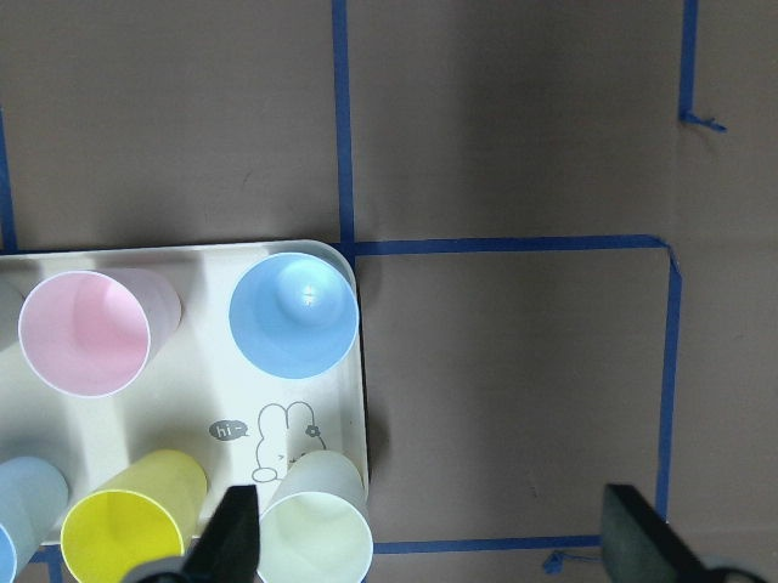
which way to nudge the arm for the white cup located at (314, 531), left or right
Going by the photo, left.
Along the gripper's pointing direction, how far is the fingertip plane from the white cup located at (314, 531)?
Close to 24.7 centimeters.
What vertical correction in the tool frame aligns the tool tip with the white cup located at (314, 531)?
Go 15.0 centimeters down.
